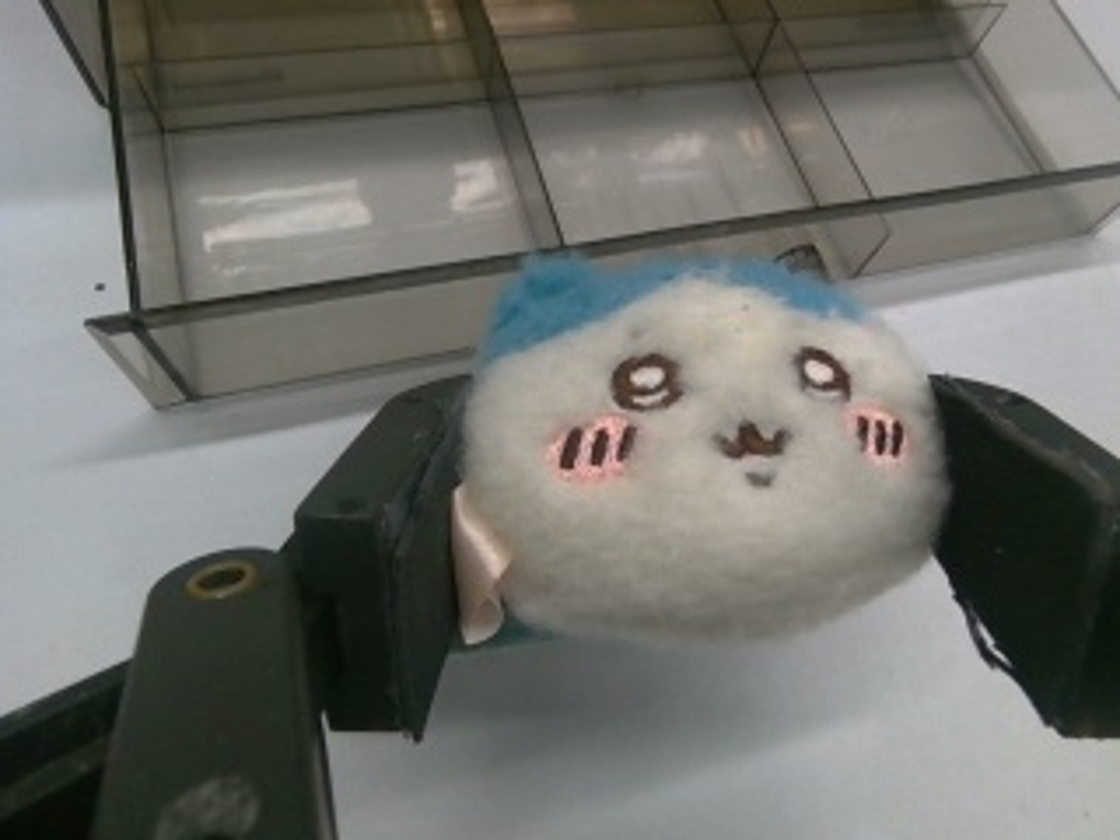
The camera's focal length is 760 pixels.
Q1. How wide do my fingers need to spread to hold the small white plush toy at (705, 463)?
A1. roughly 2.1 in

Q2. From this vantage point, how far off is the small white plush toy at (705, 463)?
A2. roughly 2.9 in

